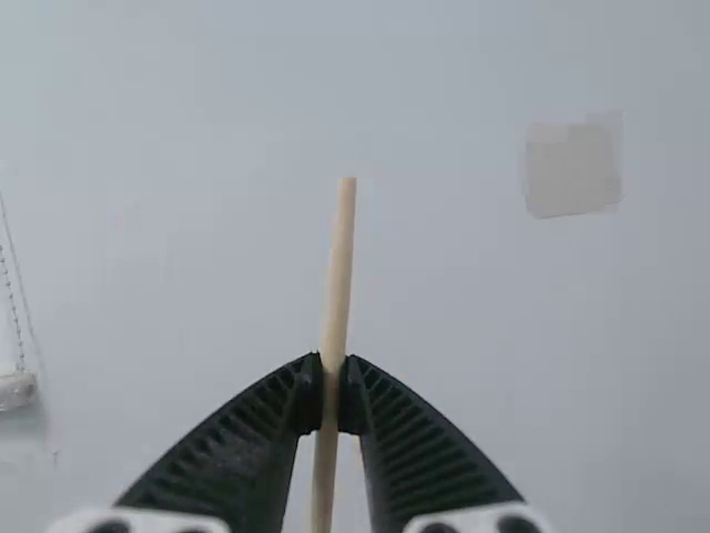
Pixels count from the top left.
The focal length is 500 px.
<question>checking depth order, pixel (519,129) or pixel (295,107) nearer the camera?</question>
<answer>Pixel (519,129), by the look of it.</answer>
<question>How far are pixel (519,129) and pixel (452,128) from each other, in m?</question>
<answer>I get 0.048m.</answer>
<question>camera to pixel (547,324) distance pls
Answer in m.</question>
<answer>I'd say 0.365m.</answer>
